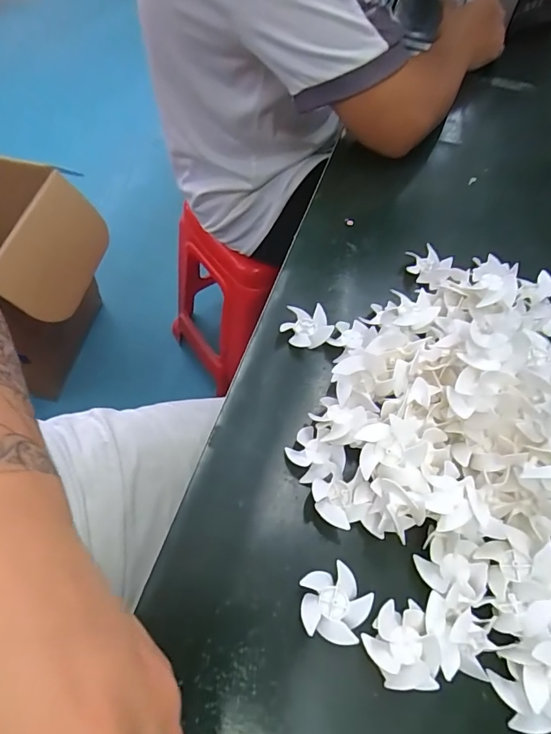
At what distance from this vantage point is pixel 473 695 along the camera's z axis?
0.840 feet

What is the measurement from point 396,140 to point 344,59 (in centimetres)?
14.4

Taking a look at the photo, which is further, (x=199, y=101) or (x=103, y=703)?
(x=199, y=101)

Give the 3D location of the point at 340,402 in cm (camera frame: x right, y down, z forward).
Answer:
(4.7, 2.6, 32.6)

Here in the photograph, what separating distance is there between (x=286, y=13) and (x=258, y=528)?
1.579 ft

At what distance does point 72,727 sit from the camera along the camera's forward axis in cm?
11.5

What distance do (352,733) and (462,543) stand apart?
0.399 ft

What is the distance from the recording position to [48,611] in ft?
0.447

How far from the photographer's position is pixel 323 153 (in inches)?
26.77

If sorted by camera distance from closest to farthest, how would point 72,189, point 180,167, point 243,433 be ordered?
point 243,433 → point 180,167 → point 72,189

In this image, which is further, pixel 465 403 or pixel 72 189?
pixel 72 189

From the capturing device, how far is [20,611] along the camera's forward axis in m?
0.132

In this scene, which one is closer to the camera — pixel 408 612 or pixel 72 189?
pixel 408 612

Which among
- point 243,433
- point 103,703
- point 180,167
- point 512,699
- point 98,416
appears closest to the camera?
point 103,703

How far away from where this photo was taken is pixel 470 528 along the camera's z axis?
10.55 inches

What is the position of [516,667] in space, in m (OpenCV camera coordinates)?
(0.135, 0.168, 0.252)

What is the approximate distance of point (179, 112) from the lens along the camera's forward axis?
2.074 ft

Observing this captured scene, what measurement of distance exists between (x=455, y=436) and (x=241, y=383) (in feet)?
0.531

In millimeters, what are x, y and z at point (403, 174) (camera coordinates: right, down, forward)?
(149, -224, 523)

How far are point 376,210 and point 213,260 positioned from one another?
1.431ft

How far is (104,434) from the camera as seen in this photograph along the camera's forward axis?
0.459 m

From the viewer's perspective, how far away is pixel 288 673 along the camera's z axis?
258mm

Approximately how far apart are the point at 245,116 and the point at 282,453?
1.592ft
